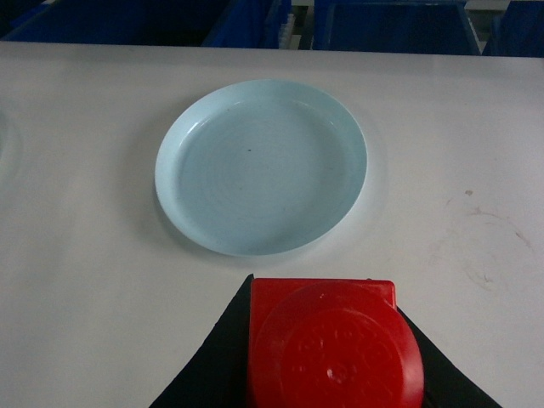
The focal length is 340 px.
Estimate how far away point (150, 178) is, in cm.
31.4
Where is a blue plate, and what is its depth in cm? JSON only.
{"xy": [261, 167], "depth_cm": 30.7}
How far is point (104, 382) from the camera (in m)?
0.237
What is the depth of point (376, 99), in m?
0.339
